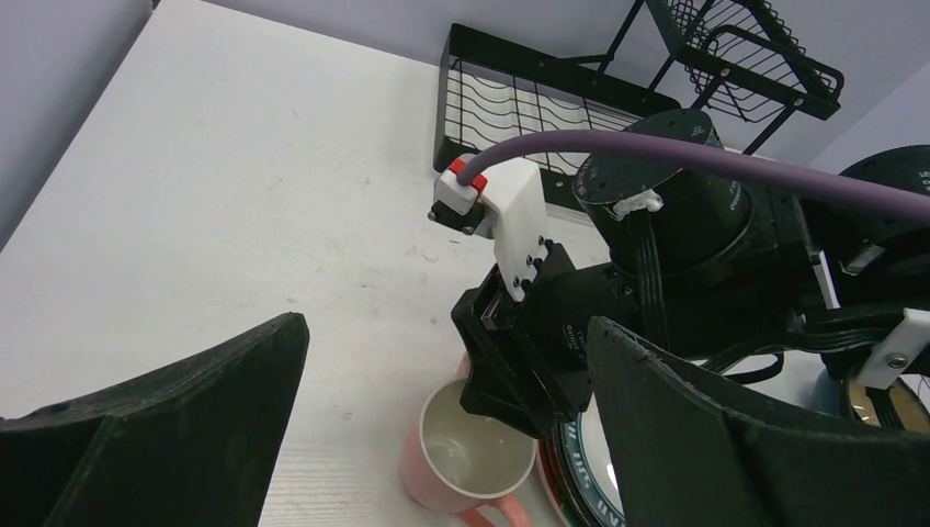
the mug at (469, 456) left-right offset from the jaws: right 1 cm
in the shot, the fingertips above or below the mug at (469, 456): above
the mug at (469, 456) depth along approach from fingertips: 4 cm
